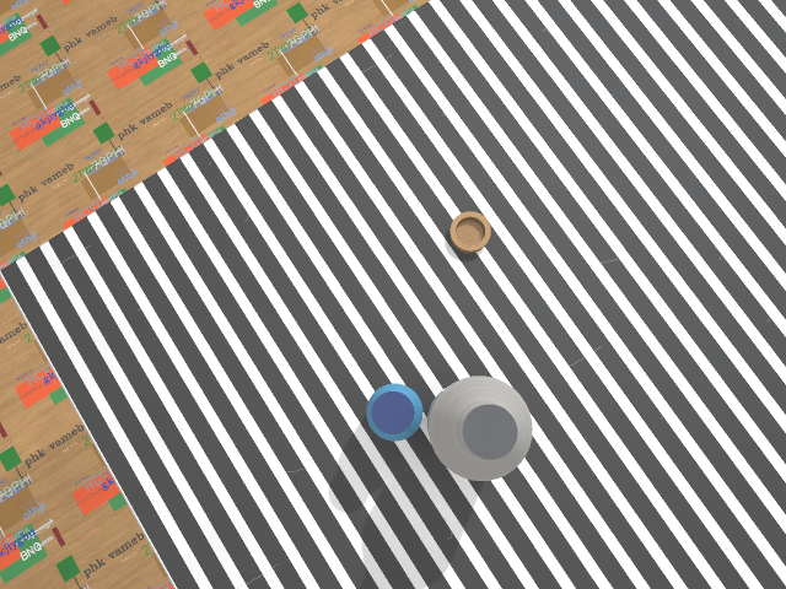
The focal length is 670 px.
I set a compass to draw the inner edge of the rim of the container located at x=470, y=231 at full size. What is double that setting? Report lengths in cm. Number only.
2.6
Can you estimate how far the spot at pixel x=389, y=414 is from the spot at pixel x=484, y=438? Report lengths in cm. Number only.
11.5
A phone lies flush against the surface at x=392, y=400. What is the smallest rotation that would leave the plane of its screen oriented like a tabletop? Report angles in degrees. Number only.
0
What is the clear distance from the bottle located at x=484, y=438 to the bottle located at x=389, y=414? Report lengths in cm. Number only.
0.4
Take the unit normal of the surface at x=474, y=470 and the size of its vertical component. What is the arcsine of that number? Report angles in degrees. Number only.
26
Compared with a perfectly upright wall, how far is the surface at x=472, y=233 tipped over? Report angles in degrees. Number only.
90
